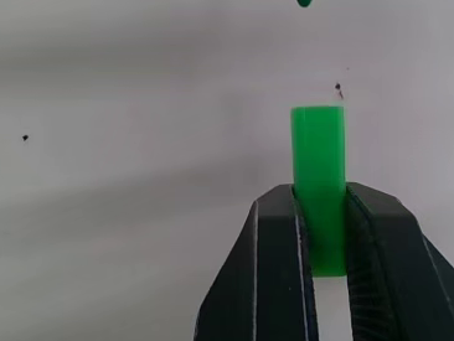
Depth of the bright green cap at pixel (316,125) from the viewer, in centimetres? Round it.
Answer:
9 cm
